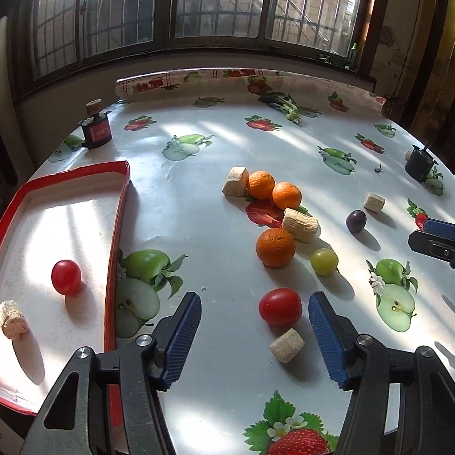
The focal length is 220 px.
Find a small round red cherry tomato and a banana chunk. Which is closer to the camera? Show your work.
Small round red cherry tomato: pixel (280, 305), depth ≈ 16.3 cm
Banana chunk: pixel (302, 227), depth ≈ 22.2 cm
Depths: 16.3 < 22.2
Closer: small round red cherry tomato
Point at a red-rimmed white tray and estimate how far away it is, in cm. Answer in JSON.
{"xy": [64, 215], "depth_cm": 21.0}
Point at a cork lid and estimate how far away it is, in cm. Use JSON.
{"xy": [94, 107], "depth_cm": 27.7}
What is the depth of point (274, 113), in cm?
47.7
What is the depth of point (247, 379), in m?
0.146
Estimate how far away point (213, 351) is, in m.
0.157
